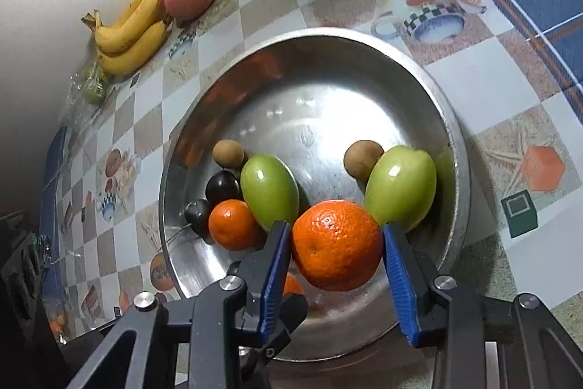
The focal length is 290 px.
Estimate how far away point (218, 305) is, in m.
0.067
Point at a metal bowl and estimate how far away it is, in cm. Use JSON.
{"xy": [302, 95], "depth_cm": 22.7}
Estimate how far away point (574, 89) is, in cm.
14.8
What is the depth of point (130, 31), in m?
0.321
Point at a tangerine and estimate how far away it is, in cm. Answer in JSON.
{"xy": [336, 235], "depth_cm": 10.6}
